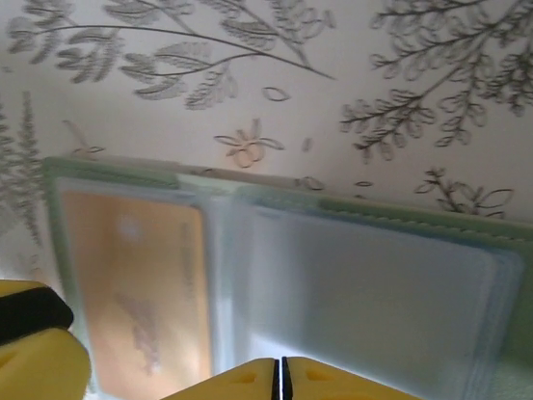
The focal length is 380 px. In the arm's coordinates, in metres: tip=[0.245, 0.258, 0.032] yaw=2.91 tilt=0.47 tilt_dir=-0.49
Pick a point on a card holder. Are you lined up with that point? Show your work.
Card holder: pixel (418, 301)
Spot straight below the gripper: (310, 332)
Error right in the image ≈ 0.028 m
Error up in the image ≈ 0.017 m
Image right, in the arm's axes = (cos(yaw), sin(yaw)) = (cos(2.91), sin(2.91)) = (-0.973, 0.230)
Image up, in the arm's axes = (-sin(yaw), cos(yaw)) = (-0.230, -0.973)
Move = error right * image right + error up * image up = 0.028 * (-0.973, 0.230) + 0.017 * (-0.230, -0.973) = (-0.031, -0.010) m
New position = tip + move = (0.245, 0.258) + (-0.031, -0.010) = (0.214, 0.248) m
Distance to move = sqrt((-0.031)^2 + (-0.010)^2) = 0.033 m
Lined up (within 0.02 m)? 0.033 >= 0.02, so no
